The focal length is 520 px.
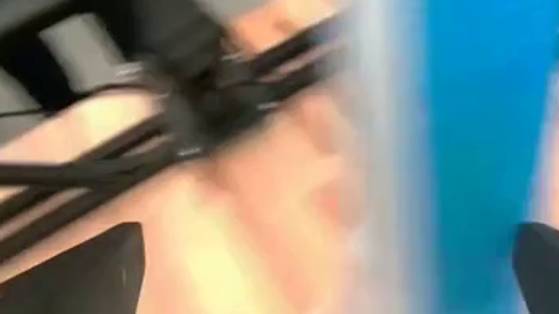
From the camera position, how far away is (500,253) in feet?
0.366

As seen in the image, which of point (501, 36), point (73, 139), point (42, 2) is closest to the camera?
point (501, 36)

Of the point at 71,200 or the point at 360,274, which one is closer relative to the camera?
the point at 360,274

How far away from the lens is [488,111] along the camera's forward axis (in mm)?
94

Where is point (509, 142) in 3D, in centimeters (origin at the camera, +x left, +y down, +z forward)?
(-4.3, -0.3, 9.6)

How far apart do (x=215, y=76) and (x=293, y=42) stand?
0.136 m

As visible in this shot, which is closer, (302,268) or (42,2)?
(302,268)

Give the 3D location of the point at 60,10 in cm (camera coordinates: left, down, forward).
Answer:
(33.6, -22.5, 79.9)

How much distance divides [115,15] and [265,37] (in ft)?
0.974

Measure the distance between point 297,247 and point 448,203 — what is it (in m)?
0.423

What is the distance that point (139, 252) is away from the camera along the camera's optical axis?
105 mm

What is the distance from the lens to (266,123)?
0.627 meters

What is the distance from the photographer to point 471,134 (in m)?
0.097

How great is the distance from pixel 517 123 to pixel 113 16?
84.9 centimetres

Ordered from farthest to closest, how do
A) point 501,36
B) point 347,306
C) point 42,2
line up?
1. point 42,2
2. point 347,306
3. point 501,36

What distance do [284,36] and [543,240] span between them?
62.7 centimetres

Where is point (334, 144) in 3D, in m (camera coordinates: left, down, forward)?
(-0.062, -0.015, 0.586)

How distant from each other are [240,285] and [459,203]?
0.428 m

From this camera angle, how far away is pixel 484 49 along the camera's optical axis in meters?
0.088

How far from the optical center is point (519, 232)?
10.6cm

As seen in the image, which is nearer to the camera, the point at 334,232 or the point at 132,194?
the point at 334,232

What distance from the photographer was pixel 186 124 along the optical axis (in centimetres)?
61.7

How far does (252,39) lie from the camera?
70.8 cm
